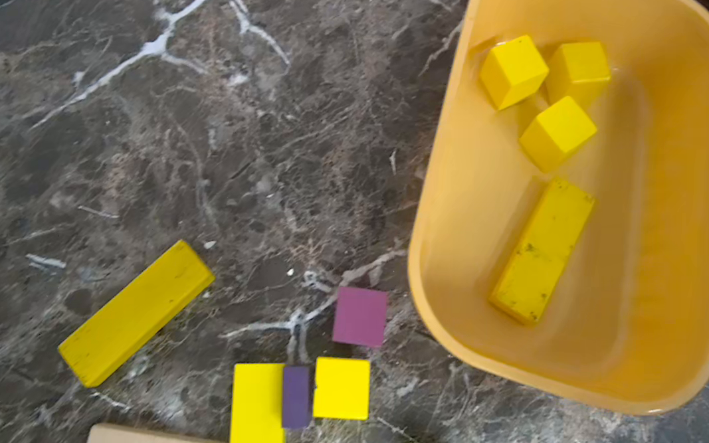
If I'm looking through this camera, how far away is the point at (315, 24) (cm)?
around 34.5 cm
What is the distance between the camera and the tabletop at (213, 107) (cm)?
around 32.4 cm
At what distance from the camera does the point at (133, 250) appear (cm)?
around 29.5 cm
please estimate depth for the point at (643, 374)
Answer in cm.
around 24.5 cm
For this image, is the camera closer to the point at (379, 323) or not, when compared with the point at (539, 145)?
yes
